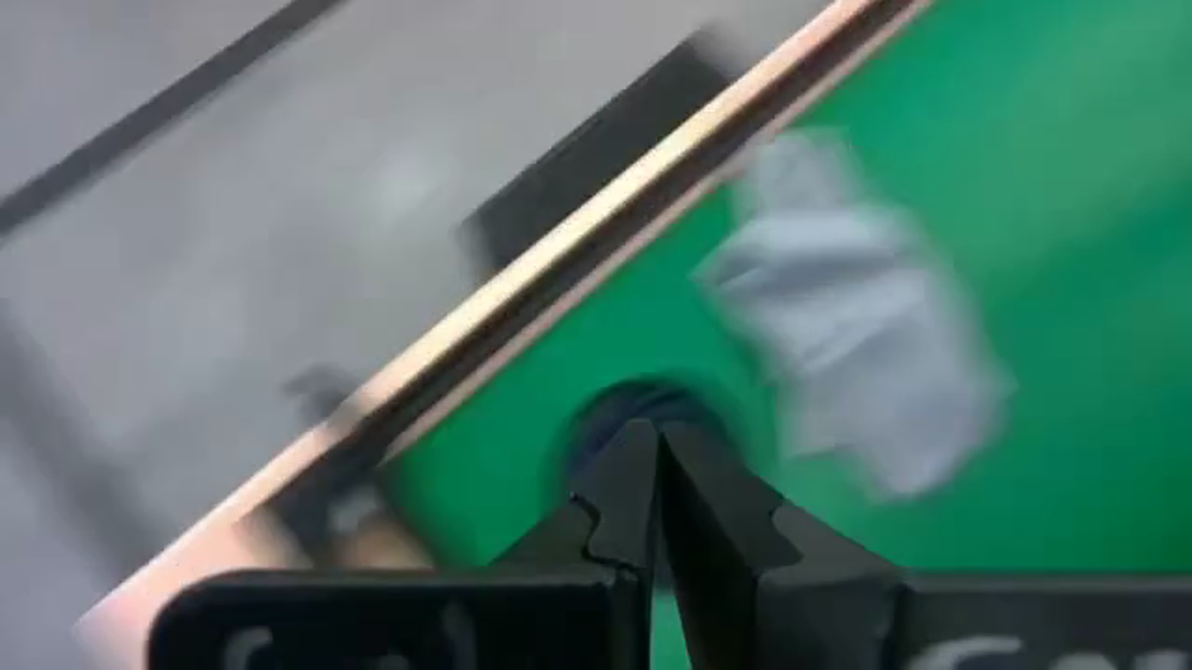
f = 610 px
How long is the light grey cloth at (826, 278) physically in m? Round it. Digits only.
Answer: 0.30
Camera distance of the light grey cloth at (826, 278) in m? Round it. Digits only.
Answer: 0.43
